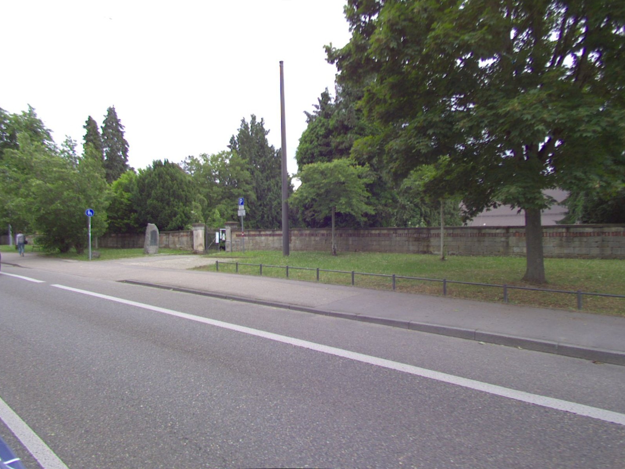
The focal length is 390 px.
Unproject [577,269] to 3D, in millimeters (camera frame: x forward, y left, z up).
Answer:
(11692, -7600, -968)

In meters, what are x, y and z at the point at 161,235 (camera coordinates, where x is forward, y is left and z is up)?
(29.97, 11.91, -0.11)

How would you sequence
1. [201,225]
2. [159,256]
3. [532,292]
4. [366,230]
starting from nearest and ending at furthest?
[532,292]
[366,230]
[159,256]
[201,225]

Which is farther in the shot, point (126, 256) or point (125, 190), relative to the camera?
point (125, 190)

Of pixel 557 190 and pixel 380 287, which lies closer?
pixel 557 190

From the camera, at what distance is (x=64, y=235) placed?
79.0 ft

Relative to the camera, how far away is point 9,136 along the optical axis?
47655 millimetres

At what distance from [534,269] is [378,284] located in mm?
5393

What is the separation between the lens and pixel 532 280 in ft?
31.2

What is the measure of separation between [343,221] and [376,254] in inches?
172

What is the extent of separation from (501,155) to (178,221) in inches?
957

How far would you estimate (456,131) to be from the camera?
8118mm

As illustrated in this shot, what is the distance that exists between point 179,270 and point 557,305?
1119cm

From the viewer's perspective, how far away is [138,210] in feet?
97.8

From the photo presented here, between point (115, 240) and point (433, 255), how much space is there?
28348 millimetres

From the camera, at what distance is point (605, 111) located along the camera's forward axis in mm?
6810

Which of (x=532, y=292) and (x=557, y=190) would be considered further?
(x=532, y=292)

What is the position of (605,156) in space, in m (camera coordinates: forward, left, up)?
(7.80, -5.58, 1.46)

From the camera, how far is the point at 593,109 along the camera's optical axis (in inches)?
264

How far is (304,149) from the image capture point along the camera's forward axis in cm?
2216

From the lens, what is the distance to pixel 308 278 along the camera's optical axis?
11.1 metres

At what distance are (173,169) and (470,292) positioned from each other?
26.5 m

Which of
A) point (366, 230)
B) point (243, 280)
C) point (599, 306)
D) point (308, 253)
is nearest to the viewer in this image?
point (599, 306)
